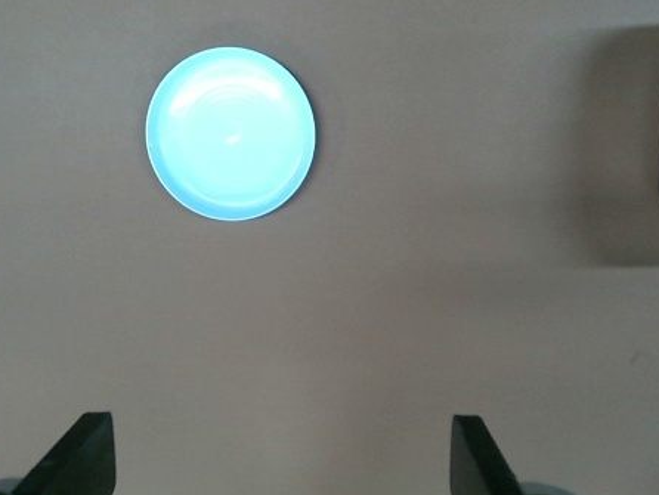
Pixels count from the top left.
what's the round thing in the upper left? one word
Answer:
Plate
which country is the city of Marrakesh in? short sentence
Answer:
Marrakesh is in Morocco.
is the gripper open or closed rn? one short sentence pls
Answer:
The gripper is open.
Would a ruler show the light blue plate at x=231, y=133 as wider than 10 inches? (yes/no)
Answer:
no
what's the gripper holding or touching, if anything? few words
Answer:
Nothing, it's empty
